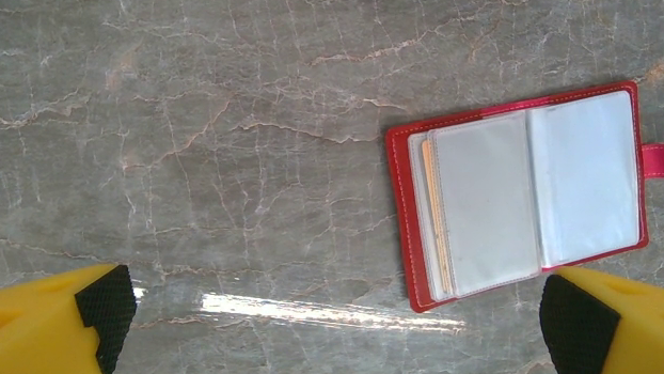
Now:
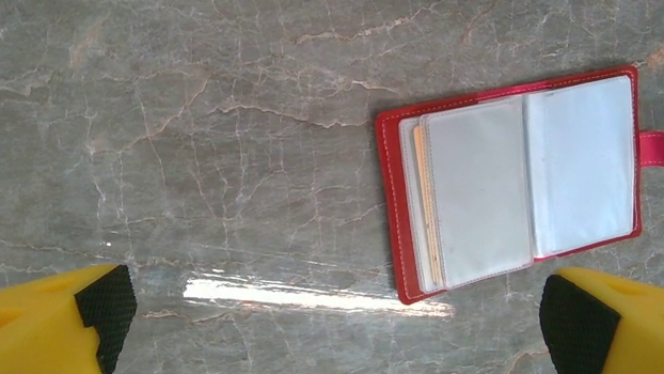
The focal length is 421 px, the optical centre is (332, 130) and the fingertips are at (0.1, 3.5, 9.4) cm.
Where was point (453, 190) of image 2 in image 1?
[461, 202]
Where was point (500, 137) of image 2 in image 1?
[505, 150]
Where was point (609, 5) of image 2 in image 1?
[606, 24]
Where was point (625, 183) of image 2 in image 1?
[629, 194]
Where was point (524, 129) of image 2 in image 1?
[528, 143]
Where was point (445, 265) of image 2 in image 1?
[455, 274]
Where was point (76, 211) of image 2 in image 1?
[109, 221]
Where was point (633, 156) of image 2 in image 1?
[636, 168]
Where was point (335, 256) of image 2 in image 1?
[349, 265]
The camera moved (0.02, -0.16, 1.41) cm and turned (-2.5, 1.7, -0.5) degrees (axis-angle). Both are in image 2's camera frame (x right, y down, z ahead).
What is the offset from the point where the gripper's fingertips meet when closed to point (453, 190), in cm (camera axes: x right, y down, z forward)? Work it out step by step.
Match in image 1: (461, 202)
Lens distortion: small
Without the rotation = (461, 202) rotated by (2.5, -1.7, 0.5) degrees = (446, 184)
Parallax in x = 446 - 453 = -7 px, too small to triangulate
Depth by eye: about 21.7 cm
Right of the camera = (x - centre x) * depth / focal length = (453 - 332) * 21.7 / 421 = 6.2 cm
Down from the camera = (y - centre y) * depth / focal length = (190 - 130) * 21.7 / 421 = 3.1 cm
From the fingertips = (right, down, depth) - fingertips = (6.2, 3.1, 21.7) - (0.1, 3.5, 9.4) = (6.1, -0.4, 12.3) cm
Between the fingers? no
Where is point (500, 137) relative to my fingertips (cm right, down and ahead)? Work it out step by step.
Match in image 1: (505, 150)
Lens distortion: small, but the point shifts too little to triangulate reliably
Depth by eye: about 21.9 cm
Right of the camera = (x - centre x) * depth / focal length = (500 - 332) * 21.9 / 421 = 8.7 cm
Down from the camera = (y - centre y) * depth / focal length = (137 - 130) * 21.9 / 421 = 0.4 cm
From the fingertips = (right, down, depth) - fingertips = (8.7, 0.4, 21.9) - (0.1, 3.5, 9.4) = (8.6, -3.1, 12.5) cm
Between the fingers? no
